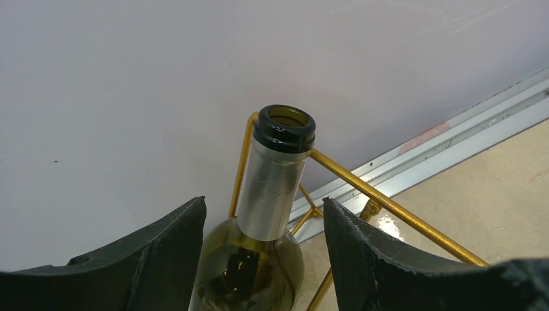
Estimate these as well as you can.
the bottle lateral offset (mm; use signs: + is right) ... -9
